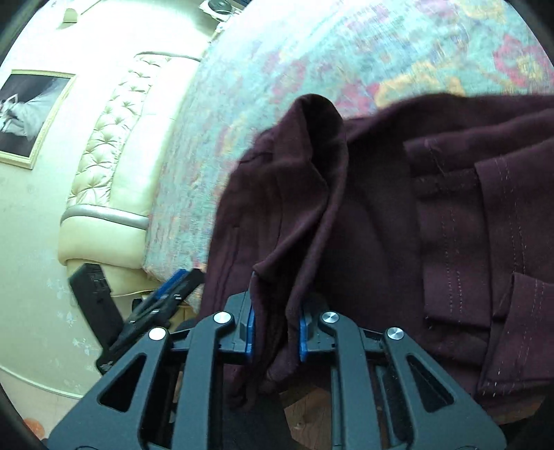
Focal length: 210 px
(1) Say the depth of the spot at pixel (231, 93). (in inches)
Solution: Its depth is about 16.7 in.
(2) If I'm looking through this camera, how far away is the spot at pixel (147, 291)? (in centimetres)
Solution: It's roughly 97.2 cm from the lens.
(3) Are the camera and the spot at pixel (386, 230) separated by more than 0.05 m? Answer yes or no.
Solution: yes
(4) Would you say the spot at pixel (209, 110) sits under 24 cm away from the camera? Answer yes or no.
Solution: no
